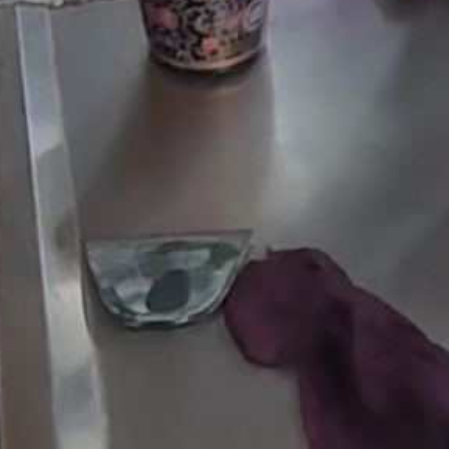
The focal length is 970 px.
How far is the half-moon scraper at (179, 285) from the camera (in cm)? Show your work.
Edges: (85, 259), (251, 247)
Real span ≈ 8.2 cm
Span in the image = sqrt((251 - 85)^2 + (259 - 247)^2) = 166 px
Depth = focal length * real span / span in the image = 970 * 8.2 / 166 = 47.9 cm
